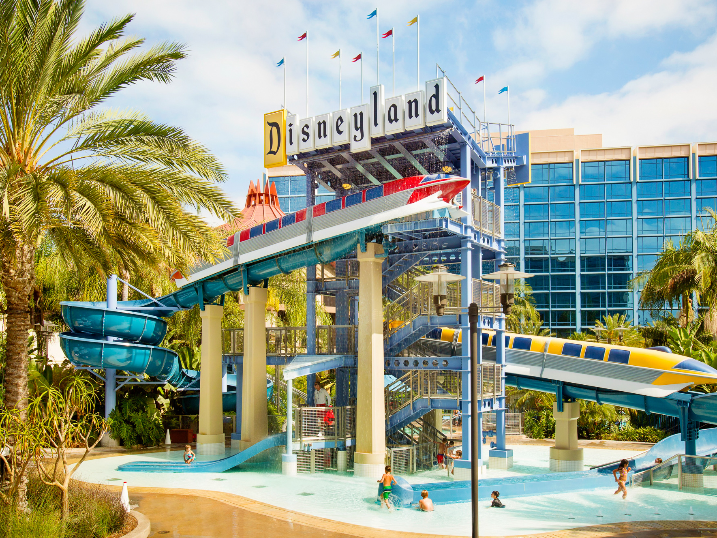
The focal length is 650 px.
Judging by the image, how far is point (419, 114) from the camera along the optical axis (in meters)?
20.2

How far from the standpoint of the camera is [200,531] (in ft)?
44.2

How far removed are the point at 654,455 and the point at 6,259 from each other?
19.9m

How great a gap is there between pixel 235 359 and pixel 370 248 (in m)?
8.82

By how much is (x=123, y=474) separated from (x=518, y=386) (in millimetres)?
13708

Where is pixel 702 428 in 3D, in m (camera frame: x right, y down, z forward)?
(12.87, 5.97, 24.06)

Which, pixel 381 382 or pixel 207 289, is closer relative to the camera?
pixel 381 382

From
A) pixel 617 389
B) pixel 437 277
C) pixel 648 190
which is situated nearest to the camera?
pixel 437 277

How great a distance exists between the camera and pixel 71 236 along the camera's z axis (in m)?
13.1

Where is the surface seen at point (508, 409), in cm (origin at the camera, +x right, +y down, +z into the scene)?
(761, 712, 3275)

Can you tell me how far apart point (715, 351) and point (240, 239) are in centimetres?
1844

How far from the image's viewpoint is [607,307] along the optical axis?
62.9 m

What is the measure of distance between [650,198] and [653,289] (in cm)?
3708

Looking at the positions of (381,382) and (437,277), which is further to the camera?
(381,382)

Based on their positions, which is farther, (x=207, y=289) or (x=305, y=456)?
(x=207, y=289)

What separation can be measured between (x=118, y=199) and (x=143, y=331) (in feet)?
43.4

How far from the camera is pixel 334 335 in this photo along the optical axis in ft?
78.3

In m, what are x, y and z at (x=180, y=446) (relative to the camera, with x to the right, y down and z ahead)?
(-7.52, 7.47, 27.64)

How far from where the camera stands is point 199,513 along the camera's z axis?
1517 cm

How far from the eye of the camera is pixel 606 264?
2465 inches

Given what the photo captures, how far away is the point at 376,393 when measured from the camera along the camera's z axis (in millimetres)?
20974

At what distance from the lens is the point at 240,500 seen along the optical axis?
16764 mm

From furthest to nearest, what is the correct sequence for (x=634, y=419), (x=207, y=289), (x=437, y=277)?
1. (x=634, y=419)
2. (x=207, y=289)
3. (x=437, y=277)
